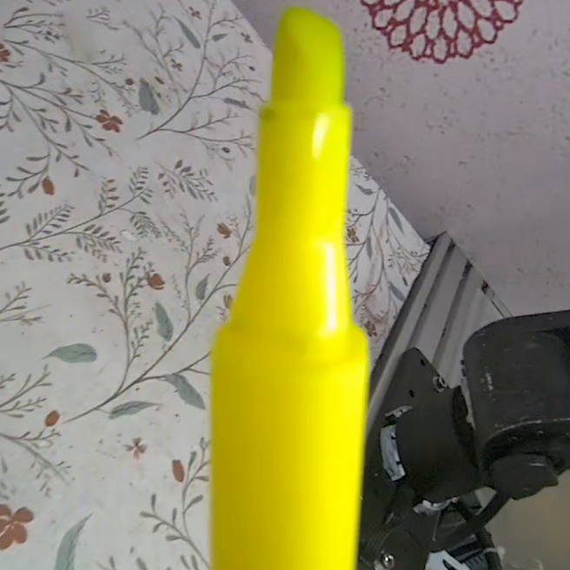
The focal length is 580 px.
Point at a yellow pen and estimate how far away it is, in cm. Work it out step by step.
Location: (292, 330)
Endpoints: (210, 410), (366, 412)
Span in the image = √((366 − 210)² + (412 − 410)²) = 156 px
Actual span ≈ 1.5 cm
Depth = focal length × actual span / span in the image = 580 × 1.5 / 156 = 5.6 cm
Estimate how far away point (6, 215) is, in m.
0.315
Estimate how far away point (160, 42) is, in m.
0.481
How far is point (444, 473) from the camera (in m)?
0.383
